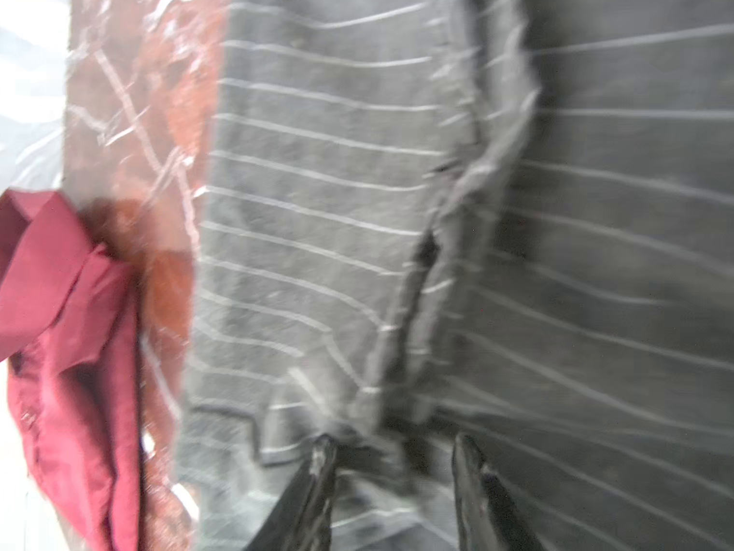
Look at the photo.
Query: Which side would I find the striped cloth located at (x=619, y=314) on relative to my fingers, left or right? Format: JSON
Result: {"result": "right"}
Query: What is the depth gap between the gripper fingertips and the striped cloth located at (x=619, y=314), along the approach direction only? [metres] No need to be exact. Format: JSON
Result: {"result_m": 0.01}
